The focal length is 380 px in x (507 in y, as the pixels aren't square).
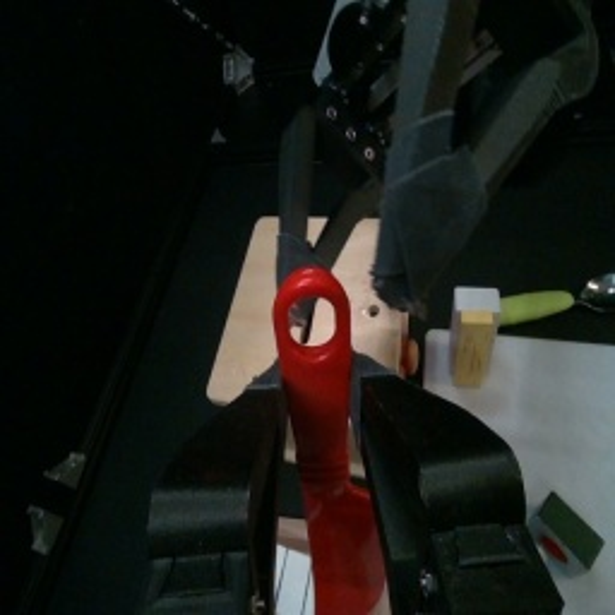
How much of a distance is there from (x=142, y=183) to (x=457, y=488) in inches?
19.34

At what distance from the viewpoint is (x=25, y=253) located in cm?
34.4

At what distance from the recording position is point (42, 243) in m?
0.36

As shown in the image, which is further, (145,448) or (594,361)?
(145,448)

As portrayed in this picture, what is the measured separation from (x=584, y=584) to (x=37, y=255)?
0.50 metres

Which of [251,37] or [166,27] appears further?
[251,37]

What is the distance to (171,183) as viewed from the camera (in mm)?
524

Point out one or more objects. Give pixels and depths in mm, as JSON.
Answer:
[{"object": "yellow block", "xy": [479, 337], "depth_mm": 309}]

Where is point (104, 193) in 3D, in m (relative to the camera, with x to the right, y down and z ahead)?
(-0.230, -0.099, 0.423)

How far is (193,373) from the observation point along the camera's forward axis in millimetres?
429

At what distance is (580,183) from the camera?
420 mm

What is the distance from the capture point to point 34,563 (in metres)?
0.36

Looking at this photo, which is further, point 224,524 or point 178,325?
point 178,325

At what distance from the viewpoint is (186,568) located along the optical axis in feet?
0.23

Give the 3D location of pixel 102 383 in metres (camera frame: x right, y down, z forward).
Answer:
(-0.236, 0.063, 0.428)

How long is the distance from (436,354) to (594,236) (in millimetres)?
196

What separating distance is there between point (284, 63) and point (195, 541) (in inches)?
26.92

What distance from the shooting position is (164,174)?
0.51 meters
